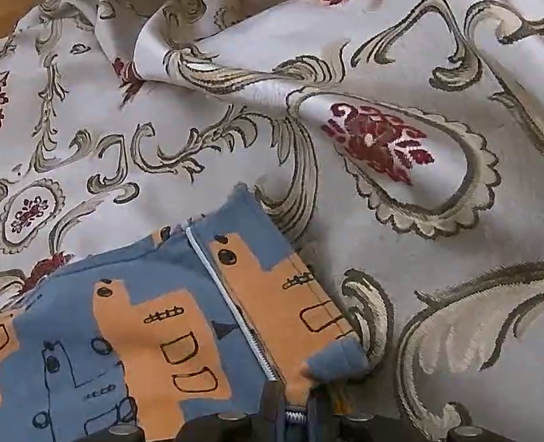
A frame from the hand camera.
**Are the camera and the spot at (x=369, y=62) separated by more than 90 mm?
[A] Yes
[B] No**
A

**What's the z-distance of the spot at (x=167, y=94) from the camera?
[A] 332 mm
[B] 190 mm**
A

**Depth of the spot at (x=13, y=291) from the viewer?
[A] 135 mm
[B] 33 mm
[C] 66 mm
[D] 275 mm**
D

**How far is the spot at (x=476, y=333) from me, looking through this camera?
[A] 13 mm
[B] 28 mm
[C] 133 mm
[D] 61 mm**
C

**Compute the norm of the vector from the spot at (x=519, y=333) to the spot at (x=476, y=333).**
14 mm.

